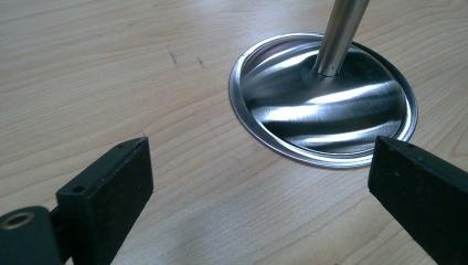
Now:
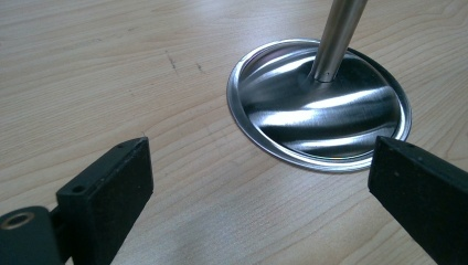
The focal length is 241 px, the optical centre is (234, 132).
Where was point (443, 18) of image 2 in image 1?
[450, 10]
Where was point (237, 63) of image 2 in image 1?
[239, 58]
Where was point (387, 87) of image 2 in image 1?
[393, 82]
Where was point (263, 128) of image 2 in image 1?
[265, 124]
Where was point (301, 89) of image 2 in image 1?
[305, 84]
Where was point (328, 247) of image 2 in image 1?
[332, 245]
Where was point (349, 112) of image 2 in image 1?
[353, 106]
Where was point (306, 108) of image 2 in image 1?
[309, 103]
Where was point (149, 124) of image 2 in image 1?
[150, 119]
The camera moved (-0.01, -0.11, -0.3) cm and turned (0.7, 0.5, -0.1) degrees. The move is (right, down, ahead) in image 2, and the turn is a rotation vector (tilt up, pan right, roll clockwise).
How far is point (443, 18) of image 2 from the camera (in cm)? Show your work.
Same point in image 1: (450, 10)
Lens distortion: small
Corrected for the turn = (450, 10) rotated by (-0.7, -0.5, 0.1) degrees = (445, 15)
Disparity in y = 15 - 18 = -3 px, too small to triangulate
Depth ~ 26.9 cm
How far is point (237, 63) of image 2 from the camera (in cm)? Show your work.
Same point in image 1: (239, 58)
Lens distortion: small
Corrected for the turn = (239, 58) rotated by (-0.7, -0.5, 0.1) degrees = (237, 61)
Disparity in y = 61 - 63 = -2 px, too small to triangulate
Depth ~ 21.9 cm
